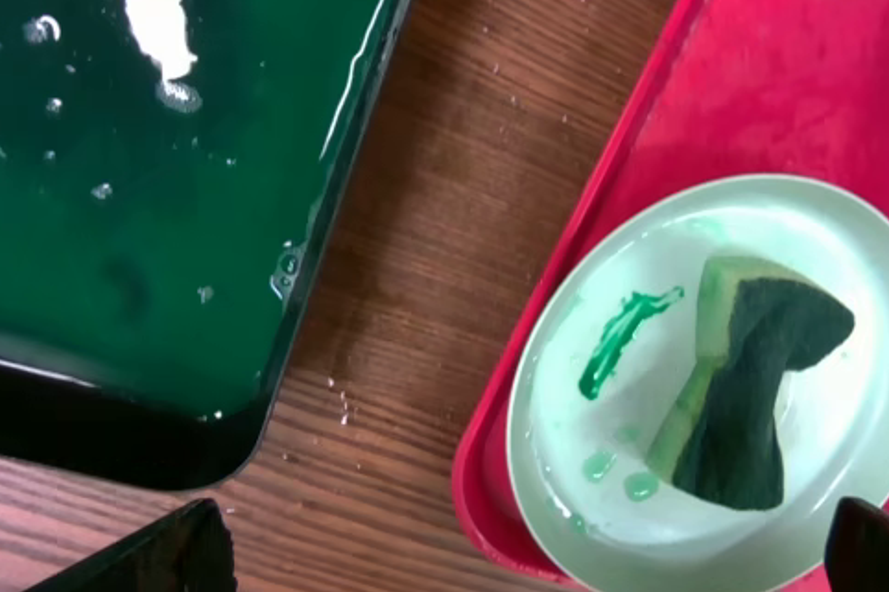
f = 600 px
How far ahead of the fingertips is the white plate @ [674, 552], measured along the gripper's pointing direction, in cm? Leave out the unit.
12
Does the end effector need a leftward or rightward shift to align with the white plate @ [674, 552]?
right
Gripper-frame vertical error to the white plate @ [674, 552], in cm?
14 down
